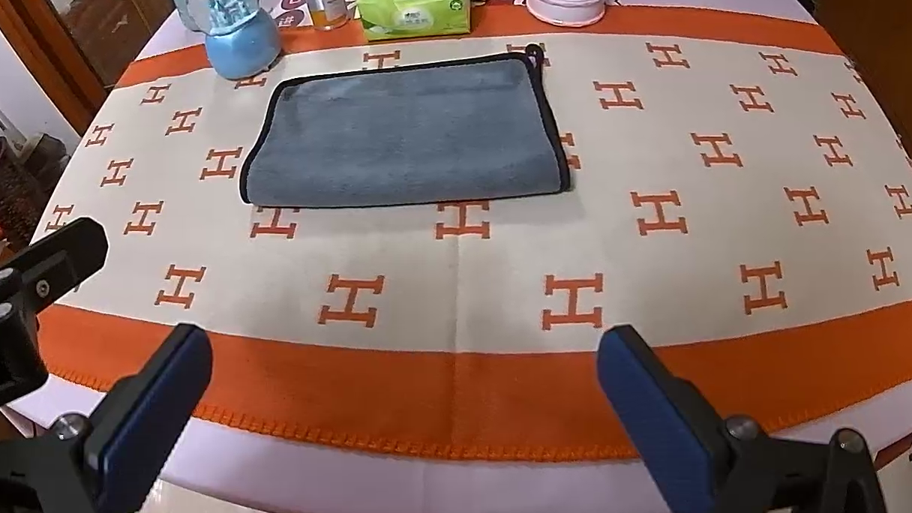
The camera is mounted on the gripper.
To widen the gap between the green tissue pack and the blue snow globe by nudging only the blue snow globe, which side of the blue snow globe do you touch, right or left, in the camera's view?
right
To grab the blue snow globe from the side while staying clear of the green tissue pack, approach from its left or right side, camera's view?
left
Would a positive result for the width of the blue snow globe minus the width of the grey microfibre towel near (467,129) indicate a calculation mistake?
yes
